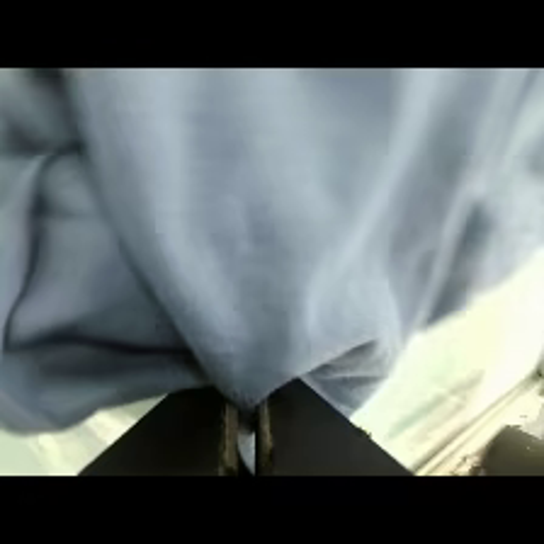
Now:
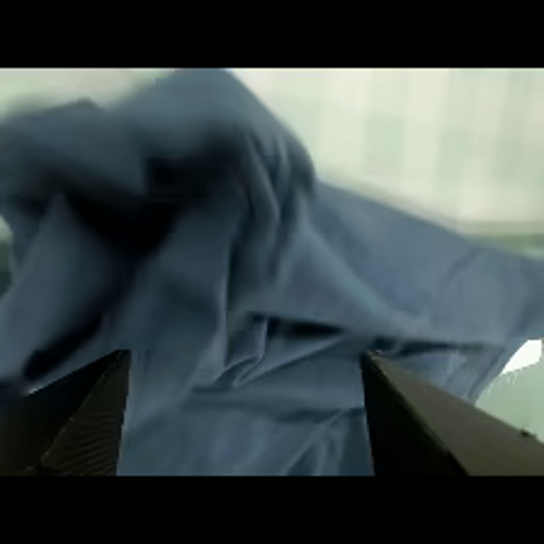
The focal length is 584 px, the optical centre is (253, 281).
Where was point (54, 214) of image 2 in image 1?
out of view
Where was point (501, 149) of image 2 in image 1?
out of view
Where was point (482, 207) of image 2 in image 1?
out of view
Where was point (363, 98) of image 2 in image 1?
out of view
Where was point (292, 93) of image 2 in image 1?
out of view
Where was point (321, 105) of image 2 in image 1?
out of view
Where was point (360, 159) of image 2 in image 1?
out of view
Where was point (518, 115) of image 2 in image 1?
out of view
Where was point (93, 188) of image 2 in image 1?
out of view
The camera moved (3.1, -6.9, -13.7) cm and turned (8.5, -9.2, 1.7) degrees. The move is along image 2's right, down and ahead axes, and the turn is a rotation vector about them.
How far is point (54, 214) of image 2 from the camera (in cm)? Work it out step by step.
In image 1: out of view, so can't triangulate
Estimated depth ≈ 24.0 cm
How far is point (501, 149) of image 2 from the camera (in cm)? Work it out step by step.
In image 1: out of view, so can't triangulate
Estimated depth ≈ 46.0 cm
